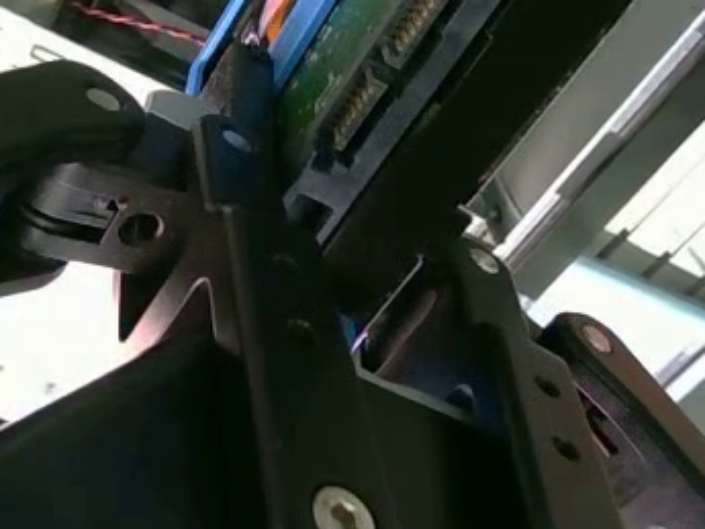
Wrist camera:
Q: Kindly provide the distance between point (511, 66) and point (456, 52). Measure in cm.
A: 0.8 centimeters
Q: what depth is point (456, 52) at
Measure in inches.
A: 4.3 inches
